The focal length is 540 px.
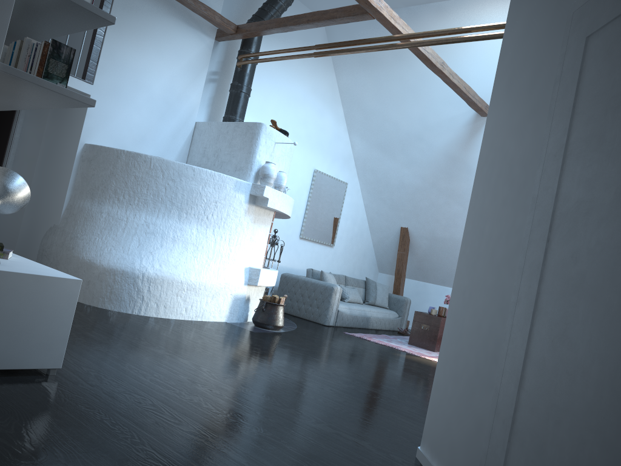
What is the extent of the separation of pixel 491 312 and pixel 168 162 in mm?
4213

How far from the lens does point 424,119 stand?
8.58m

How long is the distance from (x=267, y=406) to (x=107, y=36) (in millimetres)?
4664

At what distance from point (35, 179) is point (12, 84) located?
409 centimetres

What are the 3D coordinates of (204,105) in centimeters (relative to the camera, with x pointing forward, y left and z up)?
(723, 142, 172)

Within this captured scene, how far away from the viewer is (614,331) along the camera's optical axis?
148 centimetres

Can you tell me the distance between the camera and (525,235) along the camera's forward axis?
6.90ft

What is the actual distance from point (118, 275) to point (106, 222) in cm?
68

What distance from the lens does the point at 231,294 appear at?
19.8ft

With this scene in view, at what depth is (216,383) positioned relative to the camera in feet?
10.9

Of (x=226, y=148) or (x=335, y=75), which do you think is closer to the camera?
(x=226, y=148)

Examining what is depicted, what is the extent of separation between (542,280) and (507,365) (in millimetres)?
354

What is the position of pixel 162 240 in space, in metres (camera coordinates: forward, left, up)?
(5.50, 1.52, -0.08)

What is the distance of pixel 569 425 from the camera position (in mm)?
1586

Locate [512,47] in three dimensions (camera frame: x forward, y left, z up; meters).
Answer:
(2.69, -1.01, 0.93)

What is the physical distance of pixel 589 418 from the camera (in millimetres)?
1501

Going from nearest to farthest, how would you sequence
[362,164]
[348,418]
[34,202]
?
1. [348,418]
2. [34,202]
3. [362,164]

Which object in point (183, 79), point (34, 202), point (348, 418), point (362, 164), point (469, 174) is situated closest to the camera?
point (348, 418)

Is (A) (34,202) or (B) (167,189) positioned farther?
(A) (34,202)

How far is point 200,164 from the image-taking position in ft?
22.1

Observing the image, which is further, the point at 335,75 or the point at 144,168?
the point at 335,75

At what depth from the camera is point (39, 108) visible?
123 inches

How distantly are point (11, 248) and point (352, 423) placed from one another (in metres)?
4.99
